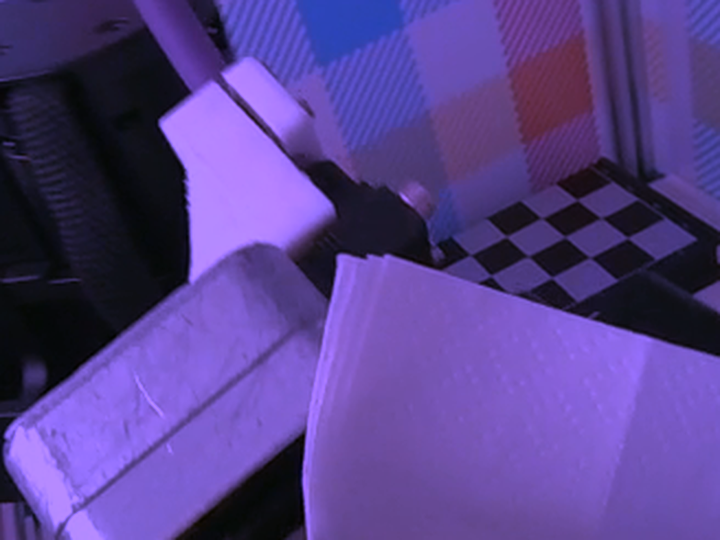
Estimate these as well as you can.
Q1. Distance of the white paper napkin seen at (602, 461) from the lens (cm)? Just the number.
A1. 11.8

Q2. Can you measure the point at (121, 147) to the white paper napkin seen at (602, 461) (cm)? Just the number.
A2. 11.0

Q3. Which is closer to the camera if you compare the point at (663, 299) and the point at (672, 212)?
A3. point at (663, 299)

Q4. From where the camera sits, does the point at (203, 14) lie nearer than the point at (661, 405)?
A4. No.

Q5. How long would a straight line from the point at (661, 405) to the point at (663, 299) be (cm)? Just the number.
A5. 4.3

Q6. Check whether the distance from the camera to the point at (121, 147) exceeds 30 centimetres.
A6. No.

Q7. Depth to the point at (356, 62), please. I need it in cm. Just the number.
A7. 76.9

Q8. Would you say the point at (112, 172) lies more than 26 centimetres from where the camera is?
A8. No.

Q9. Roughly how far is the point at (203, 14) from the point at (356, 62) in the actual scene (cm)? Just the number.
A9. 60.8

